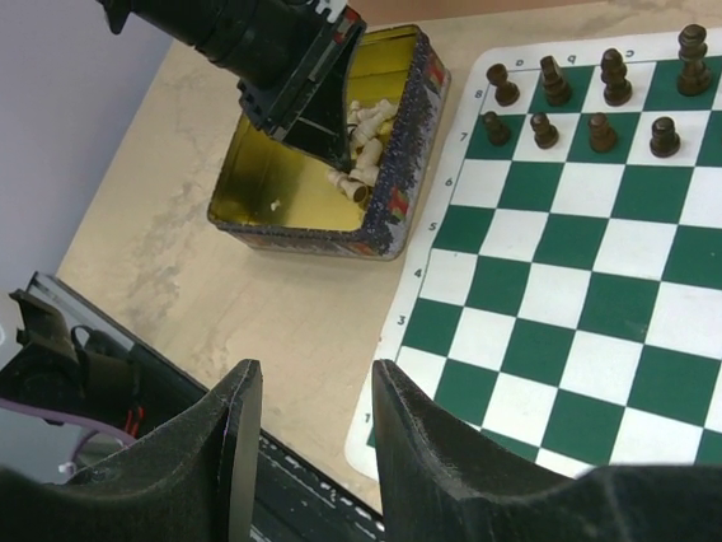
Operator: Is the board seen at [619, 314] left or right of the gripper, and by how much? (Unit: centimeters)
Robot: right: 17.5 cm
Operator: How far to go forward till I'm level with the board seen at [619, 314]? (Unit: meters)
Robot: ~0.117 m
